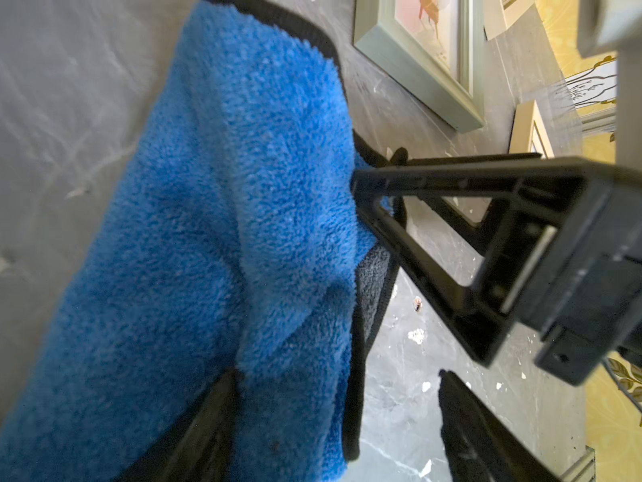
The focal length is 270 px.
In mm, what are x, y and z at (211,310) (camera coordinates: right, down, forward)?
(-39, 23, 98)

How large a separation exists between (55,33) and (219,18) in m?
0.050

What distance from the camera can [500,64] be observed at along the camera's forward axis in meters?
0.317

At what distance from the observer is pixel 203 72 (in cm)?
8.9

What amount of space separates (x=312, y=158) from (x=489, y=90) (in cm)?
30.1

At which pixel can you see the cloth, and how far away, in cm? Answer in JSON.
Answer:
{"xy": [217, 229], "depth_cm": 9.9}

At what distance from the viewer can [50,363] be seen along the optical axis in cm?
7.9

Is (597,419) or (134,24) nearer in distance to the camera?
(134,24)

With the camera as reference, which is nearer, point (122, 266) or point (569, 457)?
point (122, 266)

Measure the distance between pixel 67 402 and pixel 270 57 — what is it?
114 mm

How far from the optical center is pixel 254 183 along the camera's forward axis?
0.291ft

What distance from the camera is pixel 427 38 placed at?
202 millimetres

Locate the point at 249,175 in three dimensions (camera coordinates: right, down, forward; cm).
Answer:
(-2.3, -2.0, 8.9)

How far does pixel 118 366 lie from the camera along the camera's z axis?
0.277 ft

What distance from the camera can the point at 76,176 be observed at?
88 mm

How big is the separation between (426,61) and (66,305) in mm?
224

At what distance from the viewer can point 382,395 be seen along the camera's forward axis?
16.9 cm

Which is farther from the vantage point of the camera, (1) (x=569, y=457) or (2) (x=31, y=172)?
(1) (x=569, y=457)
